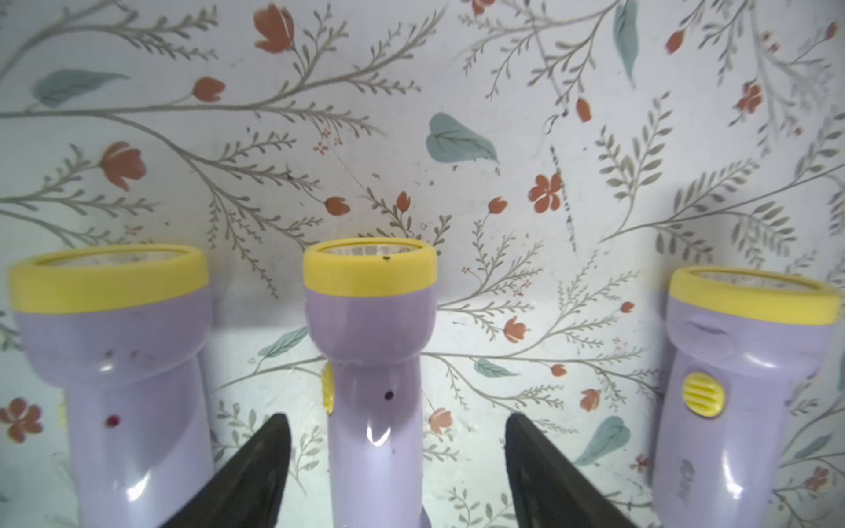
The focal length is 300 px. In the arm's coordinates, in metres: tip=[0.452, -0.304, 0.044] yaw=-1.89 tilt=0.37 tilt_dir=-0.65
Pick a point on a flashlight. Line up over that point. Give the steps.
Flashlight: at (112, 309)
Going straight down, the gripper lands at: (402, 426)
Offset right in the picture ≈ -0.080 m
Offset up in the picture ≈ 0.041 m
Picture right, in the arm's axes = (cos(yaw), sin(yaw)) = (cos(-1.89), sin(-1.89)) = (-0.314, -0.949)
Picture up, in the arm's axes = (-sin(yaw), cos(yaw)) = (0.949, -0.314)
Move = offset right × picture right + offset up × picture up = -0.080 × (-0.314, -0.949) + 0.041 × (0.949, -0.314) = (0.064, 0.063) m
Target = tip + move = (0.452, -0.304) + (0.064, 0.063) = (0.516, -0.241) m
Length of the move = √(0.064² + 0.063²) = 0.090 m
Lined up already (within 0.02 m)? 0.090 ≥ 0.02, so no
